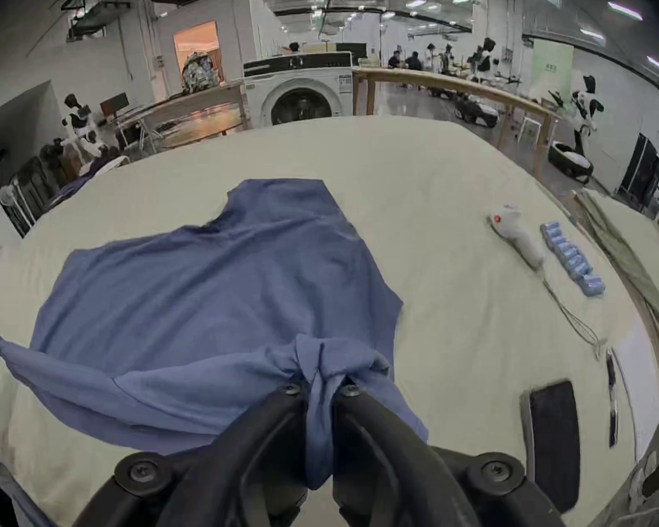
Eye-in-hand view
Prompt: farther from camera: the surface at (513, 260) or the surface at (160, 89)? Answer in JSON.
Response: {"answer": "surface at (160, 89)"}

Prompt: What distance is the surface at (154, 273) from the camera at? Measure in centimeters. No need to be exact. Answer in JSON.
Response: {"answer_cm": 29}

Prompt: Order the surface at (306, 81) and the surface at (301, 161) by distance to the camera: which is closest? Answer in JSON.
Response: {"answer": "surface at (301, 161)"}

